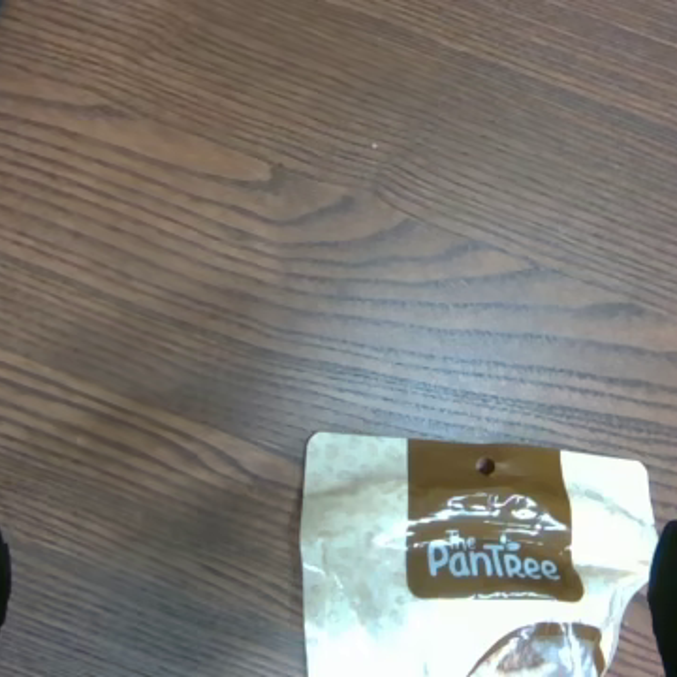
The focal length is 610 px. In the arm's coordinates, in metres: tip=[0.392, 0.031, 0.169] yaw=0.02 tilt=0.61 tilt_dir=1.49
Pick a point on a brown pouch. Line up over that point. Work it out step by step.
Brown pouch: at (478, 544)
Where the gripper would land: (287, 474)
Offset right in the image ≈ 0.077 m
Offset up in the image ≈ -0.026 m
Image right, in the arm's axes = (cos(yaw), sin(yaw)) = (cos(0.02), sin(0.02)) = (1.000, 0.020)
Image up, in the arm's axes = (-sin(yaw), cos(yaw)) = (-0.020, 1.000)
Move = offset right * image right + offset up * image up = 0.077 * (1.000, 0.020) + (-0.026) * (-0.020, 1.000) = (0.078, -0.024) m
Goal = tip + move = (0.392, 0.031) + (0.078, -0.024) = (0.470, 0.007) m
Distance to move = sqrt(0.078^2 + (-0.024)^2) = 0.082 m
Already lined up (within 0.02 m)? 0.082 >= 0.02, so no
